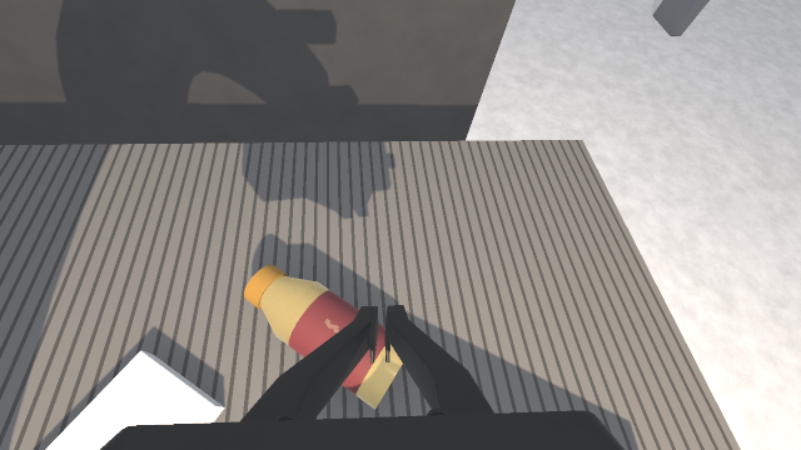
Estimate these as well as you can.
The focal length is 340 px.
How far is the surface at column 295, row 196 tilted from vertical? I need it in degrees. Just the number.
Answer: 90
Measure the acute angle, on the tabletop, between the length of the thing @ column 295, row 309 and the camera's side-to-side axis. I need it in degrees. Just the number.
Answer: 32
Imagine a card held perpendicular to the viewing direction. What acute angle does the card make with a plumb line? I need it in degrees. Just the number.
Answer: 59
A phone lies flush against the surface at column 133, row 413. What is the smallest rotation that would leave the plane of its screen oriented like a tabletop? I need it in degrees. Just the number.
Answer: 0
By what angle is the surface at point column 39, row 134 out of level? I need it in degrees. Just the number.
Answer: 90
